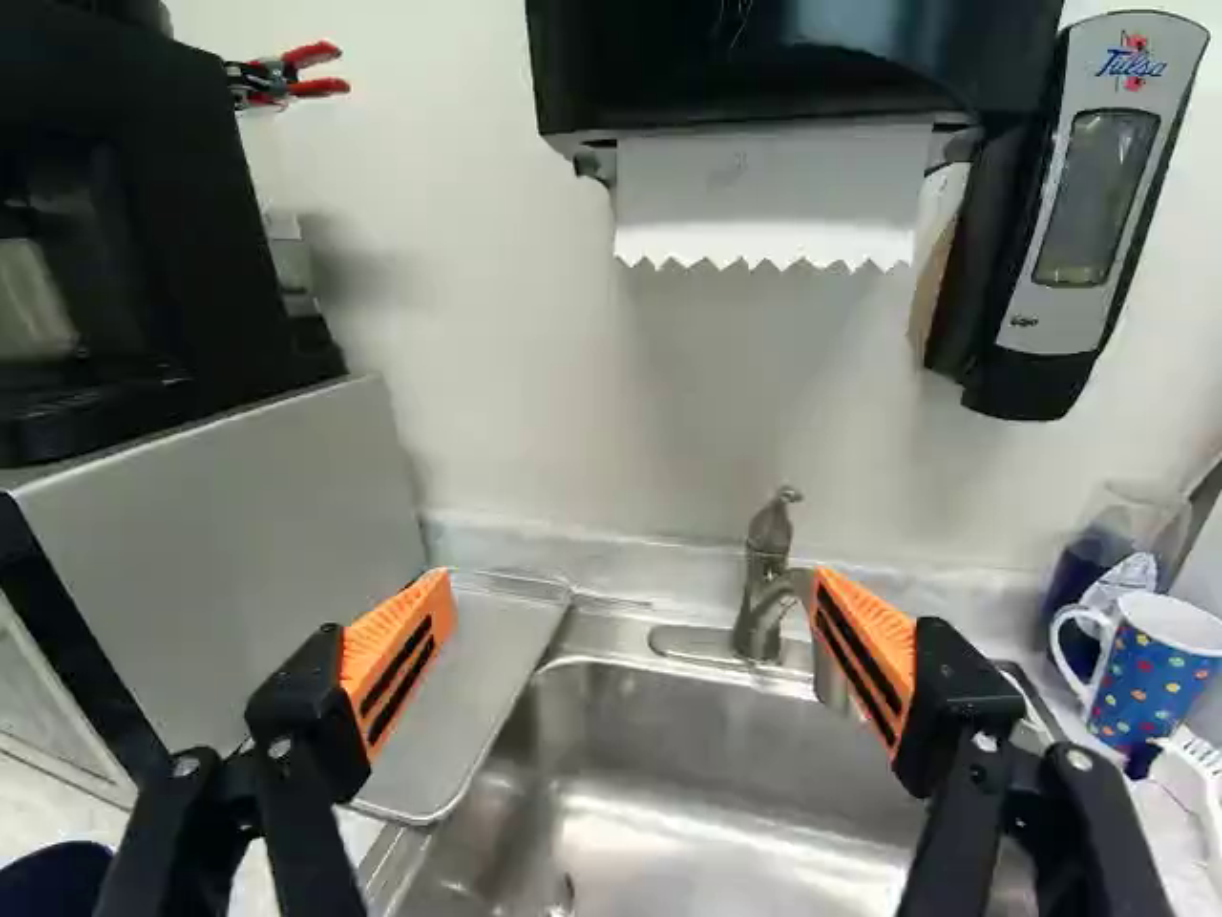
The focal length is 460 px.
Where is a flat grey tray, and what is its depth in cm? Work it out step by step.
Location: (470, 692)
Opposite edges: (405, 825), (509, 595)
Apparent span = √((509 − 405)² + (825 − 595)²) = 252 px
Physical span ≈ 29.9 cm
Depth = focal length × physical span ÷ apparent span = 460 × 29.9 ÷ 252 = 54.6 cm
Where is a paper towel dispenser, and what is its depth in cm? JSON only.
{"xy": [783, 67], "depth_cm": 25.0}
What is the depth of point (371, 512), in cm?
57.0
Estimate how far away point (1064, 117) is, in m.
0.319
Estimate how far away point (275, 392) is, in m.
0.463
